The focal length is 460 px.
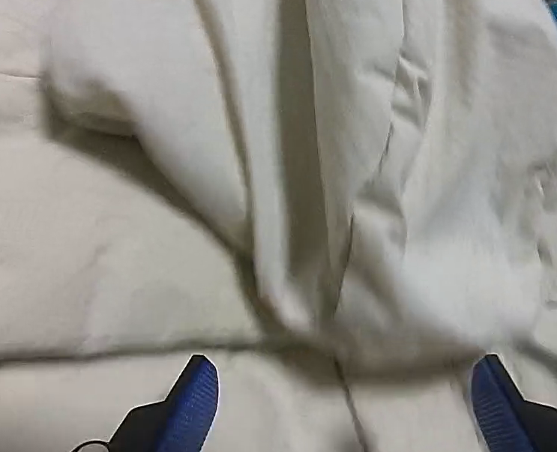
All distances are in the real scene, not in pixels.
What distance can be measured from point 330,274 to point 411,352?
0.04 metres

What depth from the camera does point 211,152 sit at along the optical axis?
0.413 feet

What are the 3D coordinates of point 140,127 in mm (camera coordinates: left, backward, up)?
(39, -122, 27)

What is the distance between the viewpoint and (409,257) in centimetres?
13.0

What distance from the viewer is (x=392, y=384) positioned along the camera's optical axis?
174 mm

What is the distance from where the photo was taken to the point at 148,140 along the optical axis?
122 millimetres

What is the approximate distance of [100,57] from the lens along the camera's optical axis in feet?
0.39

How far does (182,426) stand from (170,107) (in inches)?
3.23

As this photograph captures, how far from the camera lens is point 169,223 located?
133 mm

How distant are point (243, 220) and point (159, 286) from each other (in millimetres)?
31

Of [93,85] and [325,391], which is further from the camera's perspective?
[325,391]

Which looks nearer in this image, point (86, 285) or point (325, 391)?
point (86, 285)

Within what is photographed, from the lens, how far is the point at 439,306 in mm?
135

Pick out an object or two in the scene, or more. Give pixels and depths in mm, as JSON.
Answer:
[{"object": "cream coat", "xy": [168, 148], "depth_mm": 123}]

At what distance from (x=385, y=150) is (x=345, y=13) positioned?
0.141 feet

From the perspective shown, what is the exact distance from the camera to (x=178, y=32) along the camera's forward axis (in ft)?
0.42

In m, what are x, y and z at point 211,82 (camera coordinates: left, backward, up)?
(0.020, -0.127, 0.041)
